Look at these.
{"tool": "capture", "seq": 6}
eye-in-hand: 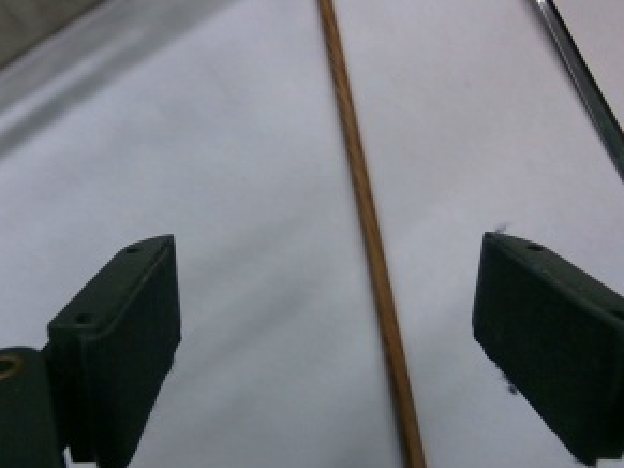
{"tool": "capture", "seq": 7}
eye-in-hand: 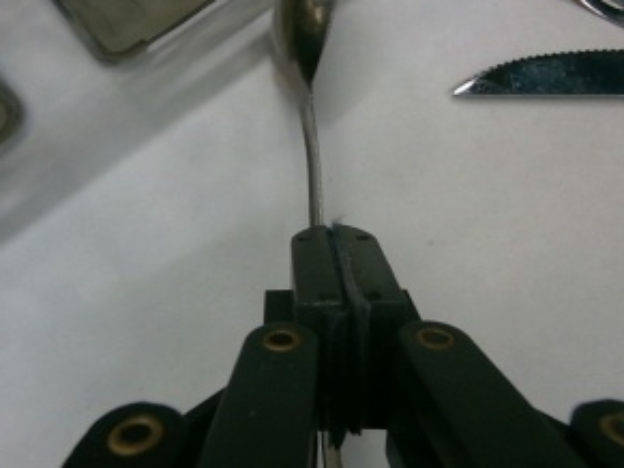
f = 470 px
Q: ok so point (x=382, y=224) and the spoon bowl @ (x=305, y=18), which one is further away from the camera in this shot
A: Point (x=382, y=224).
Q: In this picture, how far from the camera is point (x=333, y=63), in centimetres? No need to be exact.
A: 14 centimetres.
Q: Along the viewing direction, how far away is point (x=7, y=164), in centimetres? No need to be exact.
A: 13 centimetres.
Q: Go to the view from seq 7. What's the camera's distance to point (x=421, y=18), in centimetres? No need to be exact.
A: 14 centimetres.
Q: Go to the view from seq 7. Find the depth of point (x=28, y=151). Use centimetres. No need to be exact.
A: 13 centimetres.
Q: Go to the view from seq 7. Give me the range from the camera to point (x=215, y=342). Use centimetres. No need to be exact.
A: 12 centimetres.
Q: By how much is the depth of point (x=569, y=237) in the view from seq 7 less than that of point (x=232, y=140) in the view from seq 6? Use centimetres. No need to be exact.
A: 3 centimetres.
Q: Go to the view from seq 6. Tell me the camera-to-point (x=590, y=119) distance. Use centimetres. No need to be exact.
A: 17 centimetres.
